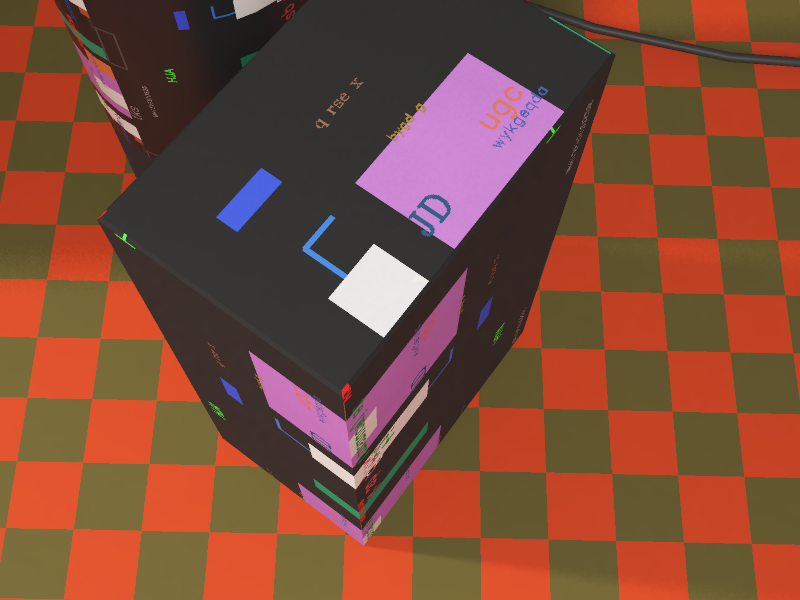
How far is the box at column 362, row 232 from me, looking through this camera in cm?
about 19.9 cm
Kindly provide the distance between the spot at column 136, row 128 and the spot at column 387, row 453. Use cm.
about 14.2 cm
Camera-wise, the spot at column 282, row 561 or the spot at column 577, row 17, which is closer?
the spot at column 282, row 561
